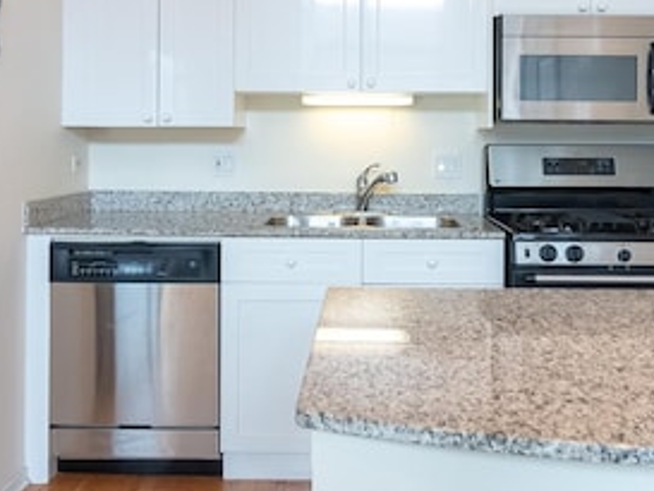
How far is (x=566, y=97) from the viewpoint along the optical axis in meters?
2.81

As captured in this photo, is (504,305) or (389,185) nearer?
(504,305)

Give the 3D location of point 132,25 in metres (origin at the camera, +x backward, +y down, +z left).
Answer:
(-3.02, -0.92, 0.80)

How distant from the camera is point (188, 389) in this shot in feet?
9.21

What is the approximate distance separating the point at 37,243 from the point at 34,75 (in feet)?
2.08

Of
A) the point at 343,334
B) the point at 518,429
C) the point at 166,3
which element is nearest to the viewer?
the point at 518,429

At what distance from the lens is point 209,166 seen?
11.2ft

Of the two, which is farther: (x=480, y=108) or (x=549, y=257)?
(x=480, y=108)

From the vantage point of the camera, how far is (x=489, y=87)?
291 cm

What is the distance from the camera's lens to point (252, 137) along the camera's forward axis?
340 centimetres

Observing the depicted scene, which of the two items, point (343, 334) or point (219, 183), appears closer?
point (343, 334)

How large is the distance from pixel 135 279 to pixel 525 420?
2.13 metres

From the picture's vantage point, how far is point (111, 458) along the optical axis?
2.87m

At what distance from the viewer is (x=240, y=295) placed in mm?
2775

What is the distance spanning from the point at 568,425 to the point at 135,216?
2.68 metres

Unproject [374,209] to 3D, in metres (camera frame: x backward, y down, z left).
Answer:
(-3.36, -0.17, -0.23)

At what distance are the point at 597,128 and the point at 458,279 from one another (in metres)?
1.07

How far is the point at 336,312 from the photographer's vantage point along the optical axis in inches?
54.0

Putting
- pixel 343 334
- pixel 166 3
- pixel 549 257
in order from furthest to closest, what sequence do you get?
pixel 166 3 > pixel 549 257 > pixel 343 334

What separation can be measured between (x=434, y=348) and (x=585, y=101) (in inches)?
78.5

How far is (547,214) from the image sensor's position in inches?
121

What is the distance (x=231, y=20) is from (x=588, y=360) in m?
2.31

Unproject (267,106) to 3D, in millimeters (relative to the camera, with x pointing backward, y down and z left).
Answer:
(-3355, -648, 271)
